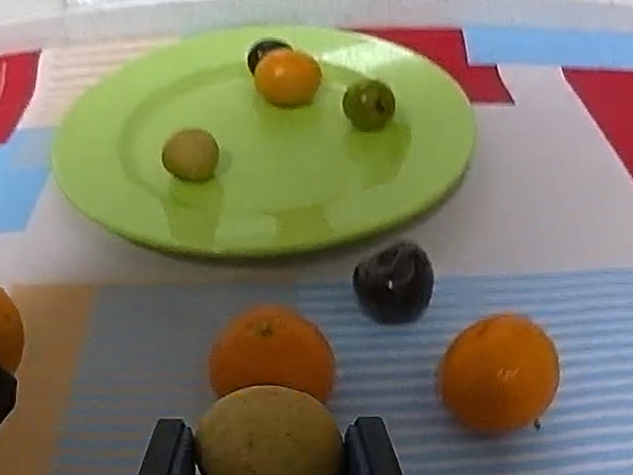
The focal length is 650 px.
Would a robot that picked up the orange at (497, 376) and carried it to the pale yellow round fruit at (273, 458) need to move it farther from the camera or closer to the camera?
Answer: closer
Which direction, right or left, would a robot push the green plate at (302, 180) to get it to the orange at (497, 376)?
Answer: right
Looking at the picture, is the dark fruit at (397, 281) down or up from the green plate at (302, 180)? Just say which.
Answer: down
